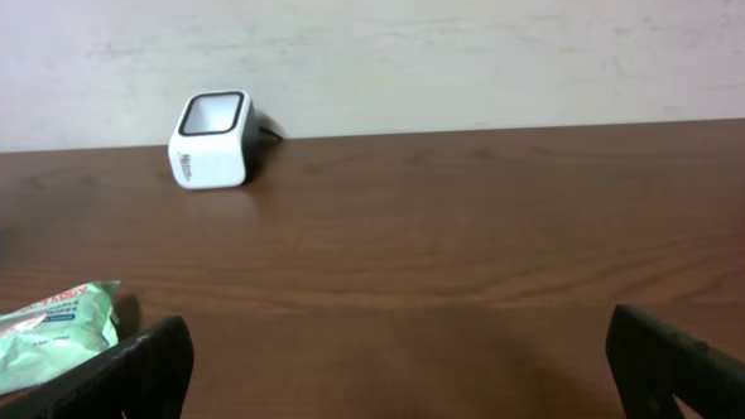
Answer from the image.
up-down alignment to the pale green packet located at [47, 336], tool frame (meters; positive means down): 0.126
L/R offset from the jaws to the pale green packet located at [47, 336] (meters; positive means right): -0.232
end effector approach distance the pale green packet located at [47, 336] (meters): 0.137
